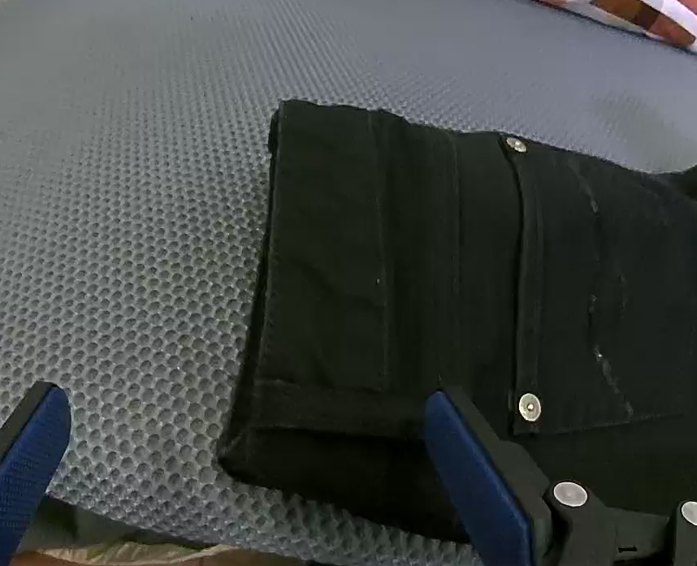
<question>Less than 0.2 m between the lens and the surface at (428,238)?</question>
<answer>yes</answer>
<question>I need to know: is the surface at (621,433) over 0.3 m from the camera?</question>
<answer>no</answer>
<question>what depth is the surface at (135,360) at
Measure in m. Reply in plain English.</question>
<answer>Relative to the camera, the surface at (135,360) sits at a depth of 0.181 m.</answer>
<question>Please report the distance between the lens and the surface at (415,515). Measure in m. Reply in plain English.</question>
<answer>The picture puts the surface at (415,515) at a depth of 0.136 m.</answer>
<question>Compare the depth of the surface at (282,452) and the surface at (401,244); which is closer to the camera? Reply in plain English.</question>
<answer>Checking the surface at (282,452) against the surface at (401,244), the one with less depth is the surface at (282,452).</answer>
